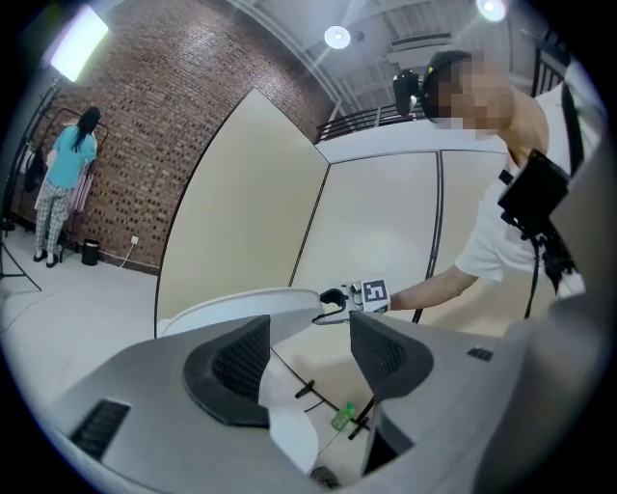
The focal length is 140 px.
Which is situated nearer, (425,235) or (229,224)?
(425,235)

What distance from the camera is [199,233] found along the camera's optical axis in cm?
62.2

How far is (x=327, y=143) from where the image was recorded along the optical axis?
241.1cm

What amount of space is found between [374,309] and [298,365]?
96.6 centimetres

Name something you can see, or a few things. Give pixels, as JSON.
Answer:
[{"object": "lid", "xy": [242, 304]}]

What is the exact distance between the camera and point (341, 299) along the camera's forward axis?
0.368 m

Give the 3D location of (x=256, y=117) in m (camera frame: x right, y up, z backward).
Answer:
(-0.324, 0.760, -0.685)

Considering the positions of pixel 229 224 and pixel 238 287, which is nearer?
pixel 229 224

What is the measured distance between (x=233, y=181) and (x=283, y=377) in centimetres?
131.8

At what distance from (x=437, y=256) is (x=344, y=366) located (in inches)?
30.87

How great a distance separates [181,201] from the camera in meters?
0.535

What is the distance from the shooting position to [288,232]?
3.429 ft

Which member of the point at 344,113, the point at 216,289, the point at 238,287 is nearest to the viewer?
the point at 216,289

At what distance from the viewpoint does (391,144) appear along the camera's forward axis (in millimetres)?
1567

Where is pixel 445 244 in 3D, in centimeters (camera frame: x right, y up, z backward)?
(65.0, -0.6, -55.4)

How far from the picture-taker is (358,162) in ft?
3.390

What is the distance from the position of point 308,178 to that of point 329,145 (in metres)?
1.842

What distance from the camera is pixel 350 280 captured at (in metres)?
0.837
